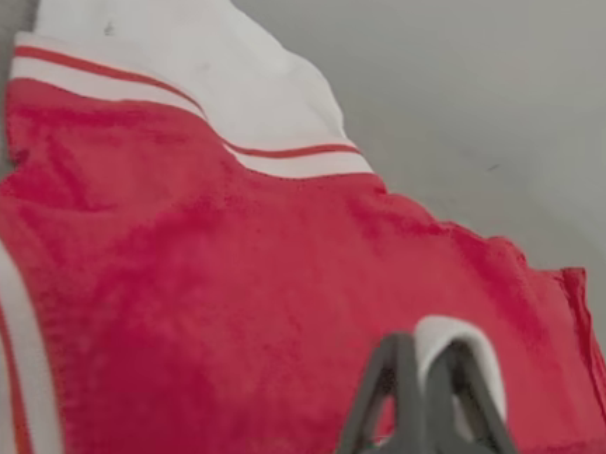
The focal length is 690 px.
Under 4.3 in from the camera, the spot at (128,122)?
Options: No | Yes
No
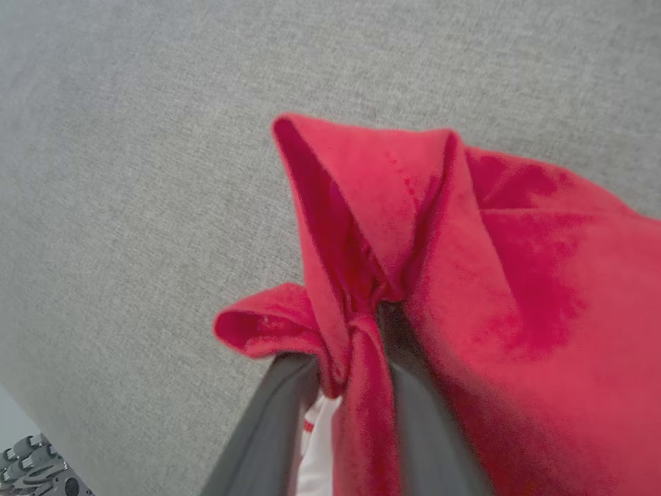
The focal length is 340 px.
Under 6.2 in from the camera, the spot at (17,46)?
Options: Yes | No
No
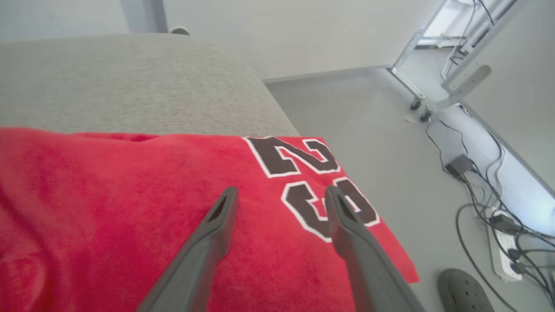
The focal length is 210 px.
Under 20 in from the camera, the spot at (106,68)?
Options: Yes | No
Yes
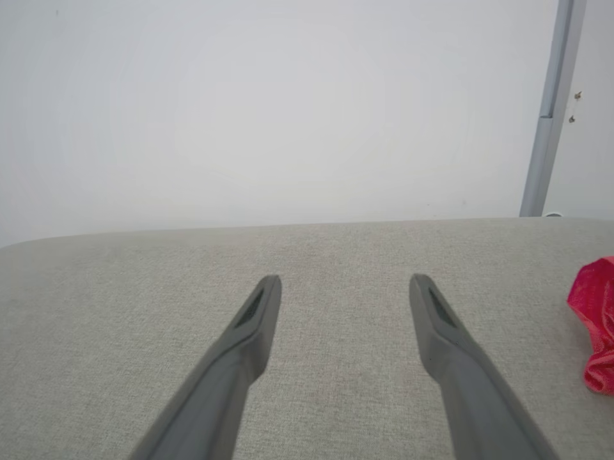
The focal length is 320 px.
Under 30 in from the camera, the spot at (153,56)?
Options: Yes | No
Yes
